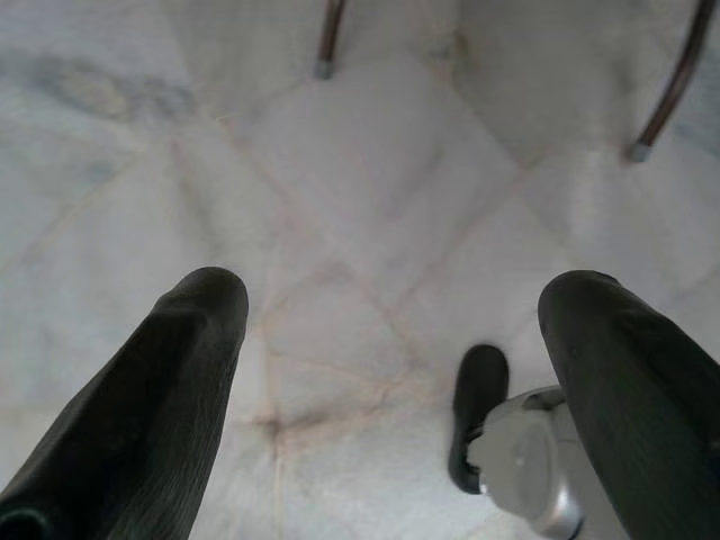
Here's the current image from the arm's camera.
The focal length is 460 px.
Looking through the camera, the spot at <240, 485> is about 61 cm away.
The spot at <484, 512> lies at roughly 60 cm from the camera.
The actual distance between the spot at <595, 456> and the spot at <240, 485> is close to 62 cm.
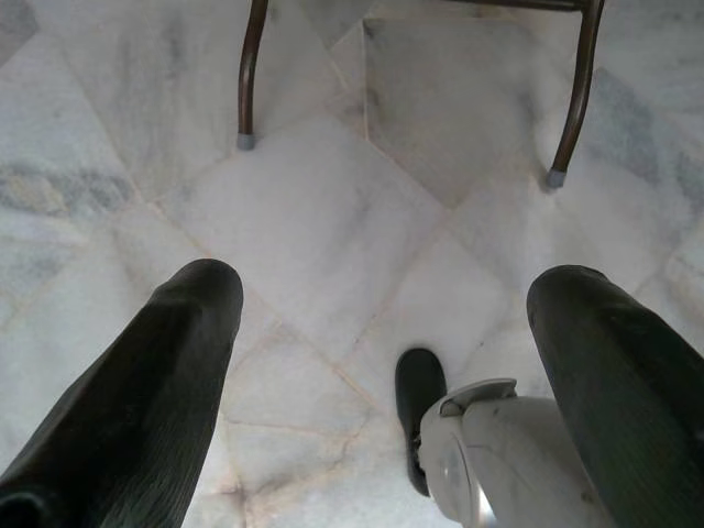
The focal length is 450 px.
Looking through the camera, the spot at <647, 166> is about 66 cm away.
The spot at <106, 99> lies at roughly 69 cm from the camera.
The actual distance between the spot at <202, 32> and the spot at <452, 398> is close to 67 cm.
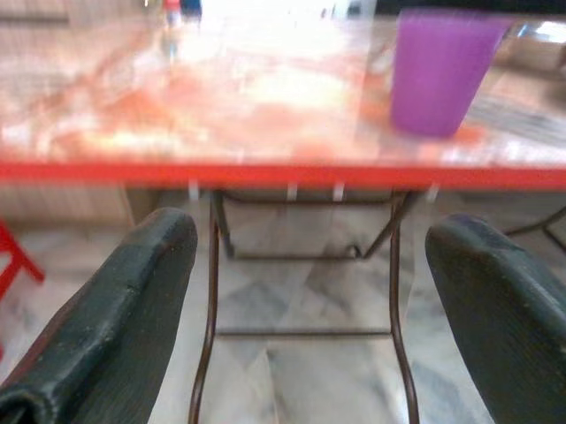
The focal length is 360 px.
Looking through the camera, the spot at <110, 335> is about 6 cm away.
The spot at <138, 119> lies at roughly 27 cm from the camera.
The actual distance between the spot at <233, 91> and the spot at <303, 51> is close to 21 cm.
